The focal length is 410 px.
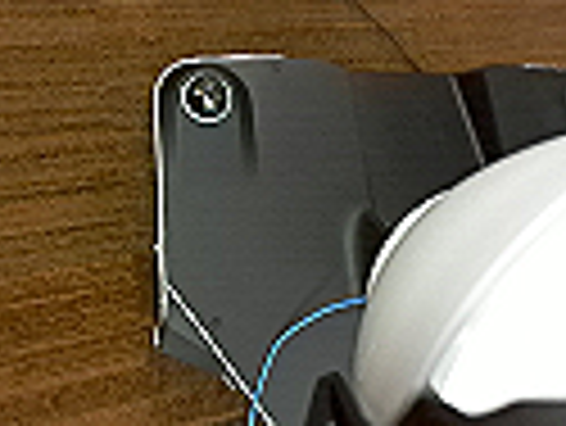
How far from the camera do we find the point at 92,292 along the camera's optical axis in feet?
2.14

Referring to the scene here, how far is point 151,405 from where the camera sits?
25.65 inches

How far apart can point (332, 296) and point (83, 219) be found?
448 millimetres

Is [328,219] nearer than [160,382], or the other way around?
[328,219]

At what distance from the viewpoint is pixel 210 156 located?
0.43m

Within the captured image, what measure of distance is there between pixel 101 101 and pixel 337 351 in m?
0.56

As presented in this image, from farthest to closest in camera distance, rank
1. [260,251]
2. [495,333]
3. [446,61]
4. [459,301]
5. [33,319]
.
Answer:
[446,61]
[33,319]
[260,251]
[495,333]
[459,301]

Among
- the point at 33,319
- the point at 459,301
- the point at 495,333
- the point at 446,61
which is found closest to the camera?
the point at 459,301

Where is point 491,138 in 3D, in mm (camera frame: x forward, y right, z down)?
(531, 272, -98)

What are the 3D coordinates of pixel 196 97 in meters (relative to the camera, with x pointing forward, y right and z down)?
(0.436, -0.091, -0.122)

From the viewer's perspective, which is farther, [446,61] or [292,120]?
[446,61]

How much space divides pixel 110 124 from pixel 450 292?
684 millimetres

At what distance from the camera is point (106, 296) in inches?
25.79

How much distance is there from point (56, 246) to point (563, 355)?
68.1cm

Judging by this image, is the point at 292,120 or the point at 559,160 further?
the point at 292,120

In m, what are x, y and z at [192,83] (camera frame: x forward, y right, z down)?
(0.437, -0.096, -0.137)

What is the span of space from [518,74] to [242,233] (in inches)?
17.41

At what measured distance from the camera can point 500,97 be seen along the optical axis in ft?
1.77

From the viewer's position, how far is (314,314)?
400mm

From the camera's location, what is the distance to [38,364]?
0.63 m

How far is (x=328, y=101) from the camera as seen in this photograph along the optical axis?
18.85 inches

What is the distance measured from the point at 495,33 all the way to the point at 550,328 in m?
0.95

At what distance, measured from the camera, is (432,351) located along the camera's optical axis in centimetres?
10.5
